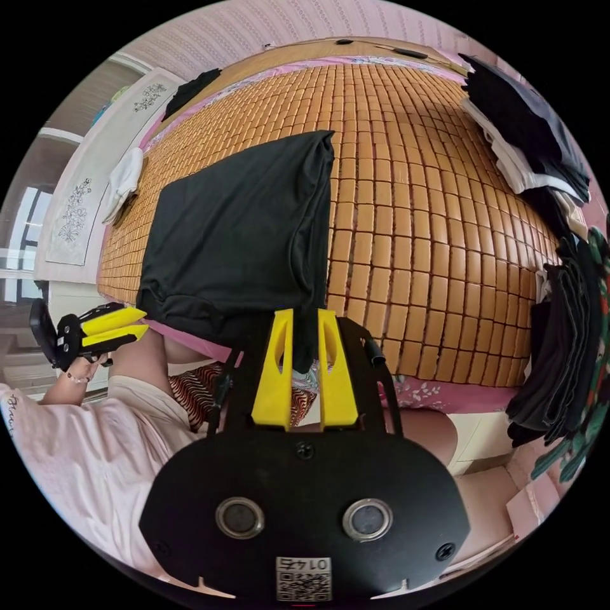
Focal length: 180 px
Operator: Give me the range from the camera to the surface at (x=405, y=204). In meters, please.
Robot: Roughly 0.160 meters from the viewpoint.
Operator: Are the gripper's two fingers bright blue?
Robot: No, they're yellow.
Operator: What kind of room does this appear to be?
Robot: A bedroom
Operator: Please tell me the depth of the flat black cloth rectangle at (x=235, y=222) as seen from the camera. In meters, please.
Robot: It's 0.213 meters away.
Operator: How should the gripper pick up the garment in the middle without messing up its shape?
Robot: Pinch a folded edge through all layers and lift slowly.
